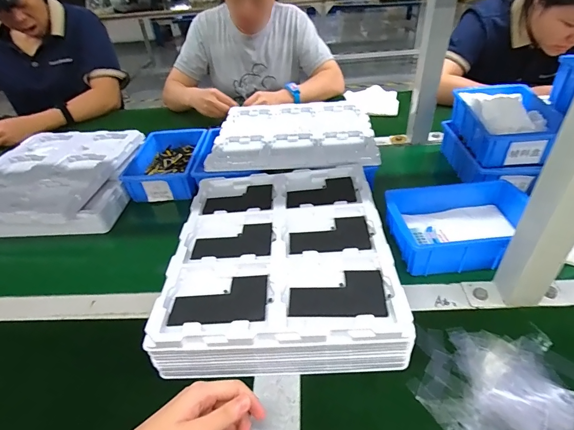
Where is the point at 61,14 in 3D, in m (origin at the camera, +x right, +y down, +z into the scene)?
(-0.741, -0.658, 1.129)

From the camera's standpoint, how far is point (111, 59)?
4.140 feet

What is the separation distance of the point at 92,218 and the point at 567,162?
0.68 metres

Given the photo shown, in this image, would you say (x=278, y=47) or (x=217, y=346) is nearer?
(x=217, y=346)

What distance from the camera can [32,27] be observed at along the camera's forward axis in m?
1.07

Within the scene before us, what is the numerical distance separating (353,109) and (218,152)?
328 mm

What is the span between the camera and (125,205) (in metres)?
0.67

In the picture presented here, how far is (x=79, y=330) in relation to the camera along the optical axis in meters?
0.50

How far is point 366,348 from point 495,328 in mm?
174

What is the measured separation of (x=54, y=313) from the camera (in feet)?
1.62

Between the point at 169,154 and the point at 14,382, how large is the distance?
0.50m

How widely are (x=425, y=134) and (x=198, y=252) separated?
1.878 ft

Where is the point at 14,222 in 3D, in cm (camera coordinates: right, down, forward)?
(-50.5, 1.5, 63.7)

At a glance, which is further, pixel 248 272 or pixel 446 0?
pixel 446 0

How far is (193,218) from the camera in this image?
0.52m

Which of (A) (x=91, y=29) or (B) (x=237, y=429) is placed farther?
(A) (x=91, y=29)

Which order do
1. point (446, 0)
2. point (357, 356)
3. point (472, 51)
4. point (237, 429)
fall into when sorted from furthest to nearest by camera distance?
point (472, 51) > point (446, 0) > point (357, 356) > point (237, 429)

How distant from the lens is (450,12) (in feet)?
2.04

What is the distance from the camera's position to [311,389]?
0.37 metres

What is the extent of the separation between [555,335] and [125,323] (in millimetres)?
579

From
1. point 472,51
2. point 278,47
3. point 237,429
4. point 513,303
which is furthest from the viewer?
point 278,47

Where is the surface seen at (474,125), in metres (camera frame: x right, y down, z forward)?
(0.325, -0.156, 0.596)

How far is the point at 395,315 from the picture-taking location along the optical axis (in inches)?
14.00
